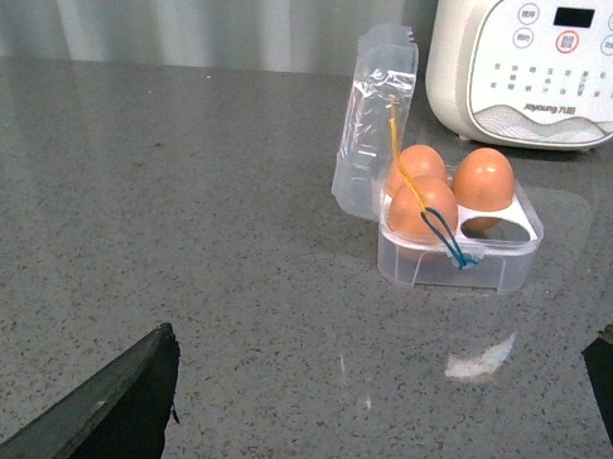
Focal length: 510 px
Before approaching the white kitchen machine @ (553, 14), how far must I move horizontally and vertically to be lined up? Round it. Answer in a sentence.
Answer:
Move the gripper 17 centimeters right and 2 centimeters up.
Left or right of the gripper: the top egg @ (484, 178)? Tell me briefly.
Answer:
Right!
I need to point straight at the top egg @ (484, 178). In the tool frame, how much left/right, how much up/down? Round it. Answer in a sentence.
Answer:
The sideways and vertical offset from the gripper's axis to the top egg @ (484, 178) is 9 centimeters right and 6 centimeters down.
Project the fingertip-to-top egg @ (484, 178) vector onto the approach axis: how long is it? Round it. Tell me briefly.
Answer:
23 centimeters ahead.
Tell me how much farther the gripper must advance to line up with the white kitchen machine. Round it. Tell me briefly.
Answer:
About 38 centimeters along the axis.
